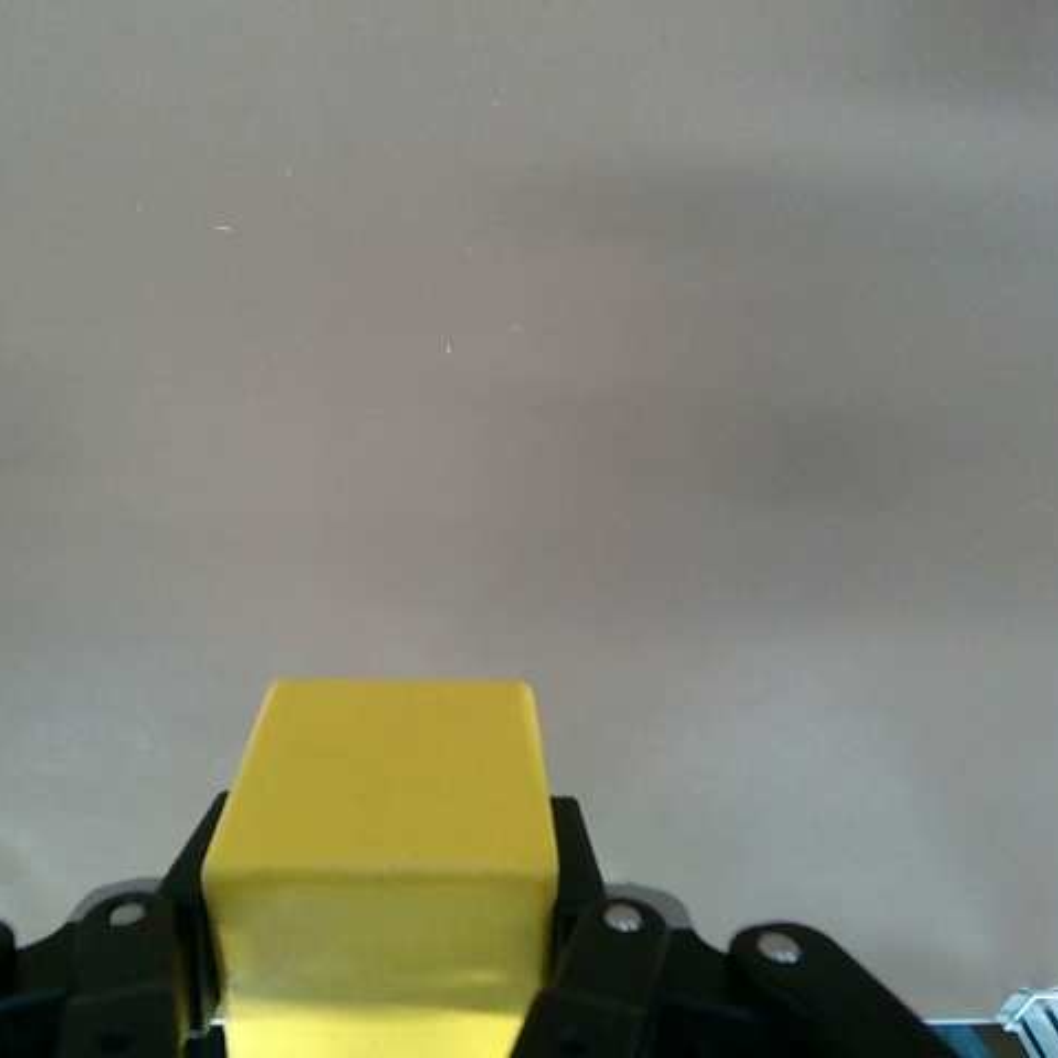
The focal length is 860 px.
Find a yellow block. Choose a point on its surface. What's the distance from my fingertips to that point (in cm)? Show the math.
Where the fingertips would meet: at (403, 843), depth ≈ 16.4 cm
Yellow block: at (382, 871), depth ≈ 11.5 cm
Forward = object depth - fingertip depth = 11.5 - 16.4 = -4.9 cm
Right of the fingertips ≈ 0.0 cm
Down from the fingertips ≈ -1.4 cm
Straight-line distance = sqrt(forward^2 + right^2 + down^2) = sqrt((-4.9)^2 + 0.0^2 + (-1.4)^2) = 5.1 cm
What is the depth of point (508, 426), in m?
0.48
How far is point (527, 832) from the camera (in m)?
0.12
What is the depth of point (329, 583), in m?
0.54
